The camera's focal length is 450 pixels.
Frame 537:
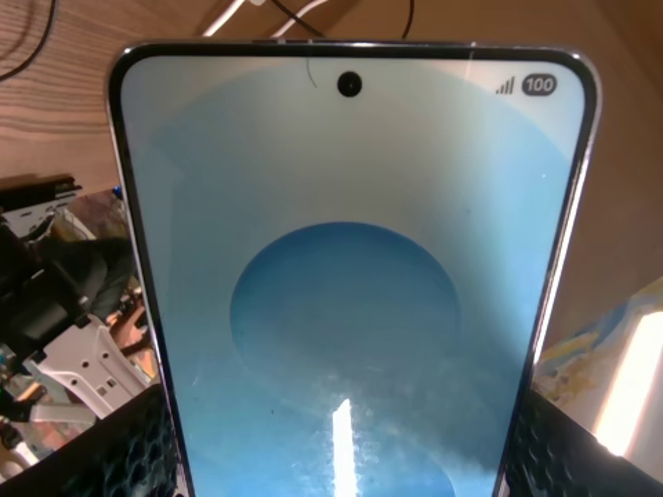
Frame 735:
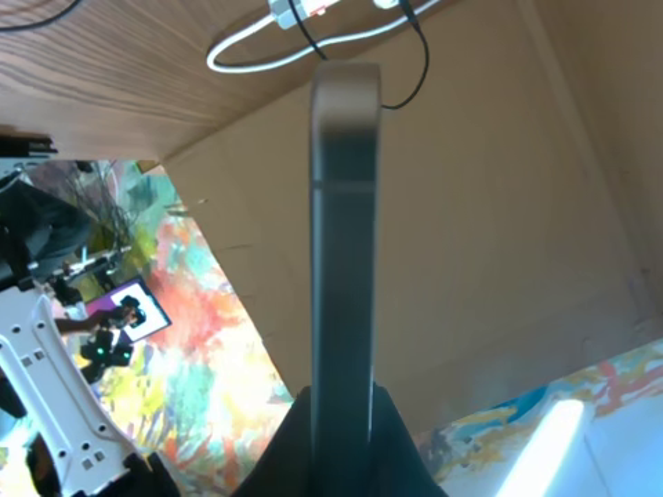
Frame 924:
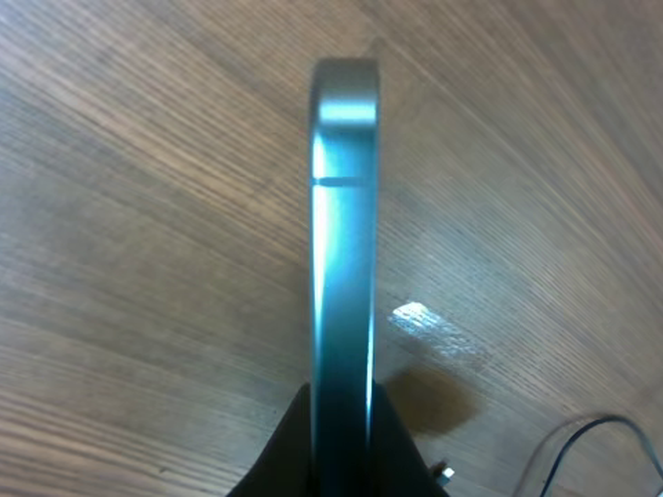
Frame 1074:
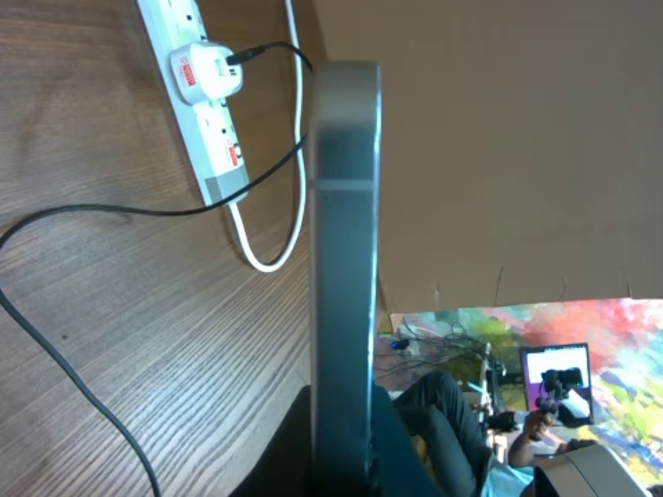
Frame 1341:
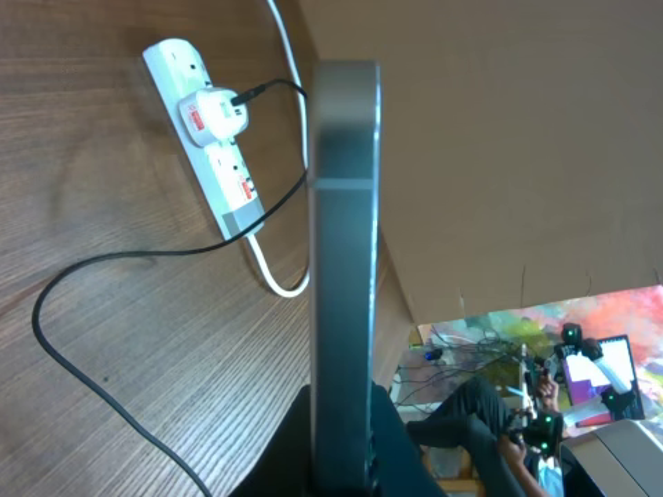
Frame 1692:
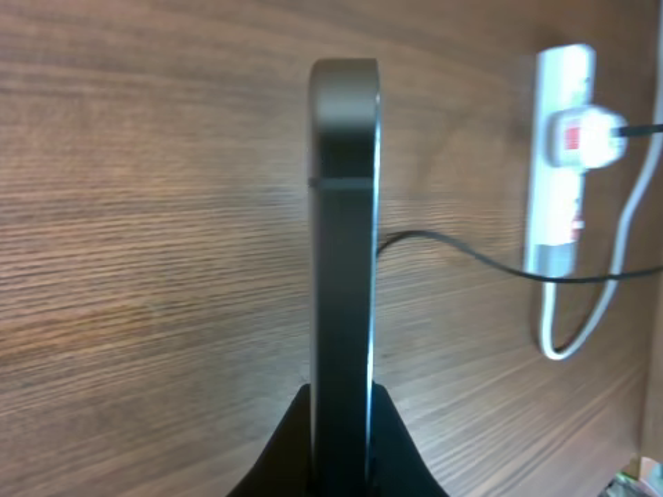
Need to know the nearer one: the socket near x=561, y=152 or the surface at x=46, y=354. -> The surface at x=46, y=354.
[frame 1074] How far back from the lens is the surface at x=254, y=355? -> Around 50.5 centimeters.
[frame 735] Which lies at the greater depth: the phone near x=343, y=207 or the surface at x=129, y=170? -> The surface at x=129, y=170.
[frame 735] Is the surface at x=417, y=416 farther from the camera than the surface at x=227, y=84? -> Yes.
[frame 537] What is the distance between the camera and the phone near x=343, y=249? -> Around 7.7 centimeters.
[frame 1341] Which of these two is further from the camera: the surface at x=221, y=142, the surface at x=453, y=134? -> The surface at x=453, y=134.
